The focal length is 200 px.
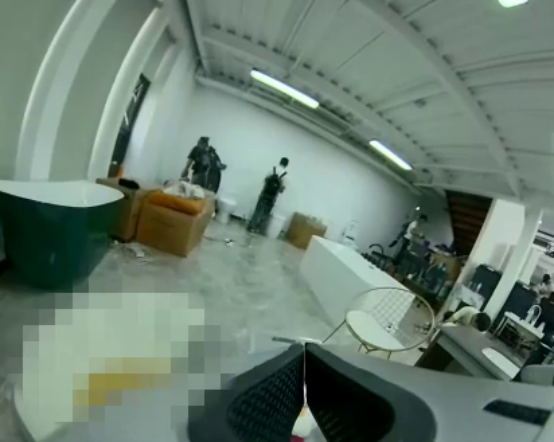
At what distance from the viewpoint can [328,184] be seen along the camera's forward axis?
4.825 m

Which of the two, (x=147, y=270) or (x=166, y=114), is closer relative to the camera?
(x=147, y=270)

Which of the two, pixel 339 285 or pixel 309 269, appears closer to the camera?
pixel 339 285

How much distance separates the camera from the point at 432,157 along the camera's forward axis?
3.512 m

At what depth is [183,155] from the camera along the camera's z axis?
13.411 feet

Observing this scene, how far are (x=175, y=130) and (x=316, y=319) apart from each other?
4.040 m

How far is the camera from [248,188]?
450.2cm

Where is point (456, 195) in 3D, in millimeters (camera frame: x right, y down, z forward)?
(4359, -751, 3950)

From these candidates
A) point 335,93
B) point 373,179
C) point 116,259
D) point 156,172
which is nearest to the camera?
point 116,259

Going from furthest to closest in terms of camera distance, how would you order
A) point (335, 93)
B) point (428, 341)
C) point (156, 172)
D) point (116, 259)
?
point (156, 172) > point (335, 93) > point (428, 341) > point (116, 259)

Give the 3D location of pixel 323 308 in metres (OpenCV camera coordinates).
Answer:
(0.492, 0.941, 2.030)

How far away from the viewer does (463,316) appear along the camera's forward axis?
1.808 meters

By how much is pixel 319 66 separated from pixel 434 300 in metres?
4.663

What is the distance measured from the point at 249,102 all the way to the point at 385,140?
2913mm

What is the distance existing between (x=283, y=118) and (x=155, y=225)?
3.539 metres

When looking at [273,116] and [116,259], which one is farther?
[273,116]

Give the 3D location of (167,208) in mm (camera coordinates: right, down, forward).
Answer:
(-1096, -136, 1955)

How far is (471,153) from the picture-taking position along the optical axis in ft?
8.284

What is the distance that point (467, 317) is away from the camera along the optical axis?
1.752 metres

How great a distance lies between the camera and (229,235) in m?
3.351

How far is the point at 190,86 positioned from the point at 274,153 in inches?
85.52

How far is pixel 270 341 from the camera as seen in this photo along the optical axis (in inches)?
39.55

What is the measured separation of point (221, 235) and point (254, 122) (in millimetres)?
2574
